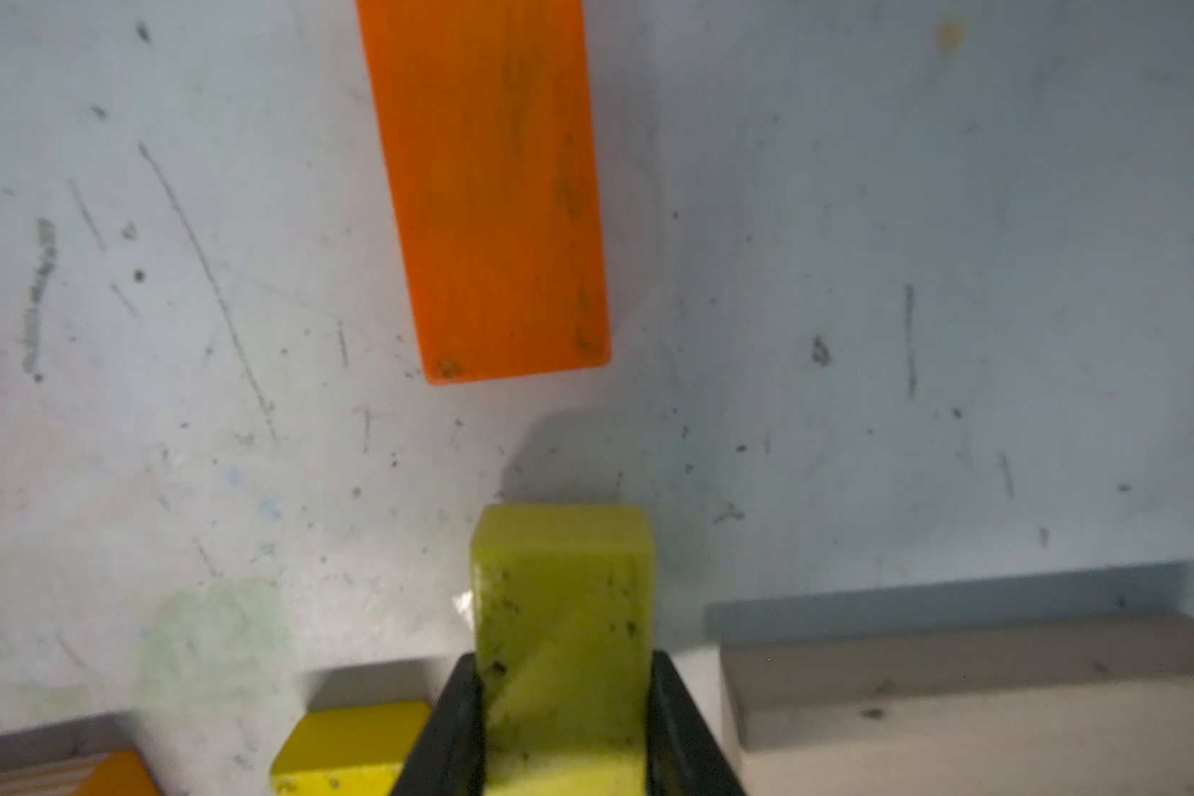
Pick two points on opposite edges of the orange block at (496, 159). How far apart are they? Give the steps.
True size ≈ 2.8 cm
Edges: (387, 169), (594, 151)
Apparent size = sqrt((594 - 387)^2 + (169 - 151)^2) = 208 px
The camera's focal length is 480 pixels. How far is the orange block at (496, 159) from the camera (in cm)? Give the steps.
Depth = focal length * true size / apparent size = 480 * 2.8 / 208 = 6.5 cm
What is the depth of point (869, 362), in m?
0.08
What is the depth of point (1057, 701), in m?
0.09
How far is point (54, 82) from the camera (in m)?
0.08
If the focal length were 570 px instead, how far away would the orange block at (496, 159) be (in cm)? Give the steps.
Depth = focal length * true size / apparent size = 570 * 2.8 / 208 = 7.7 cm
